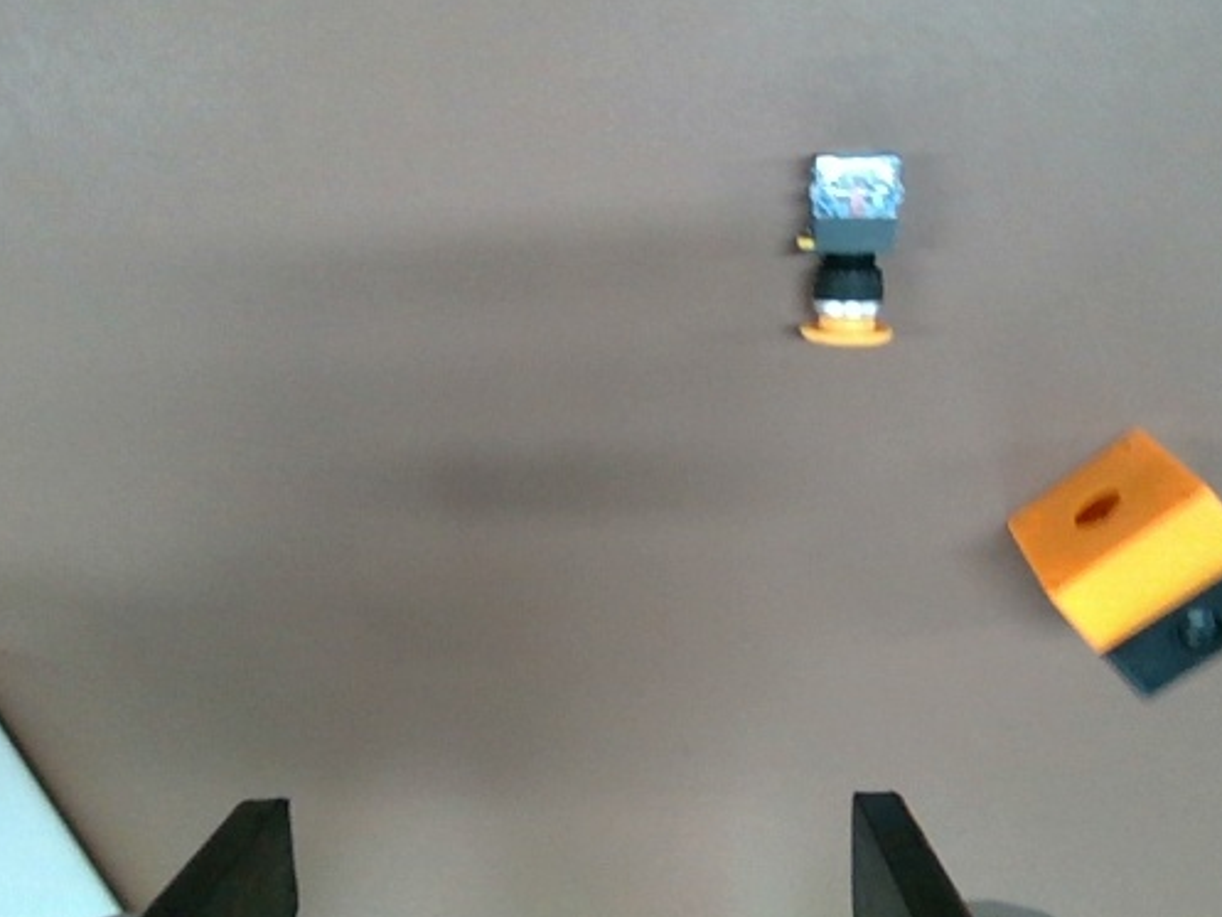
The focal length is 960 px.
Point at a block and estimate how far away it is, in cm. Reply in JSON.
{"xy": [1129, 537], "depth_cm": 36.9}
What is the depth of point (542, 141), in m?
0.411
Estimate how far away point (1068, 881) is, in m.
0.517
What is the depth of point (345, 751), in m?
0.547
